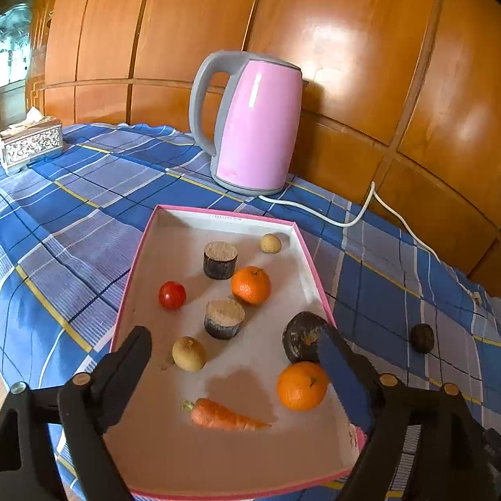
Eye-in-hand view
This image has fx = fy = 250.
Operator: Quick one: is the red tomato at (172, 297) under 1 centimetre wide?
A) Yes
B) No
Robot: B
Operator: Distance of the tan round fruit at (188, 352) from the lens?
A) 8.1 centimetres
B) 36.3 centimetres
C) 17.1 centimetres
D) 3.8 centimetres
Robot: C
Operator: Is it the red tomato at (172, 297) or the blue checked cloth at (51, 236) that's farther from the camera?
A) the red tomato
B) the blue checked cloth
Robot: B
